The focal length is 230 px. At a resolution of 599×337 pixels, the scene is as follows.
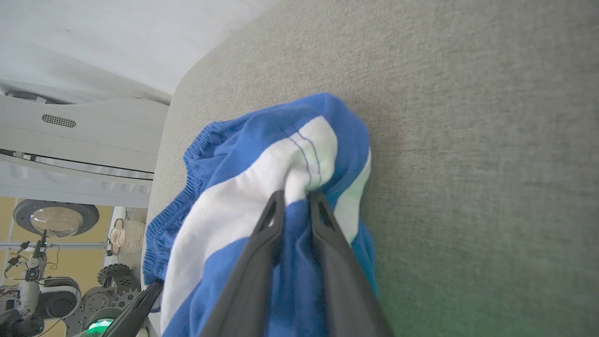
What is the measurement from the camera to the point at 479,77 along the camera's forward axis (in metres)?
0.089

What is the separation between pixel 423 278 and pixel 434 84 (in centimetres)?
8.3

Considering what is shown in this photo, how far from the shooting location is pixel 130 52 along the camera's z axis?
59.1cm

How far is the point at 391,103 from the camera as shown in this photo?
0.114 m

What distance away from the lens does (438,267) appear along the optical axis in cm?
8.7

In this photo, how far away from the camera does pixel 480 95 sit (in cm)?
8.7

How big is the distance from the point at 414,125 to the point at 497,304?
74mm

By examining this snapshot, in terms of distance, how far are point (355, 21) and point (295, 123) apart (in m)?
0.096

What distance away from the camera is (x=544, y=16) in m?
0.077

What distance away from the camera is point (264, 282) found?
63 millimetres

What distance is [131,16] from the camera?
46.4 cm

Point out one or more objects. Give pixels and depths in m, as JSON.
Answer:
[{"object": "garment", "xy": [262, 164], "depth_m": 0.103}]

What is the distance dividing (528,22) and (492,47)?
0.013 m

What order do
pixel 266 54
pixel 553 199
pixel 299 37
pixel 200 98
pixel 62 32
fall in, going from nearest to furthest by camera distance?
pixel 553 199 → pixel 299 37 → pixel 266 54 → pixel 200 98 → pixel 62 32

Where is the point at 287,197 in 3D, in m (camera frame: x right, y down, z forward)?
(-0.005, 0.005, 0.094)

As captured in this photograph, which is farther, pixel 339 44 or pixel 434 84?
pixel 339 44

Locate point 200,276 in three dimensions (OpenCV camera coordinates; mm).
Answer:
(-50, 45, 114)

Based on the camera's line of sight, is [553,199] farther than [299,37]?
No
